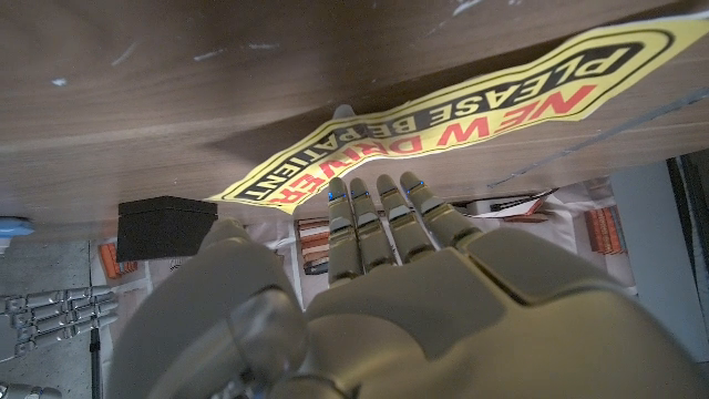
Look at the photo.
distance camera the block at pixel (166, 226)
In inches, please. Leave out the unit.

12.7

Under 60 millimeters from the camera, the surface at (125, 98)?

no

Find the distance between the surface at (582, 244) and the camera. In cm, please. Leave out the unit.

63.8

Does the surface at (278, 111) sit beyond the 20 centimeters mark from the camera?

no

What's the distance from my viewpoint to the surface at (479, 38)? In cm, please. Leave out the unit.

10.3

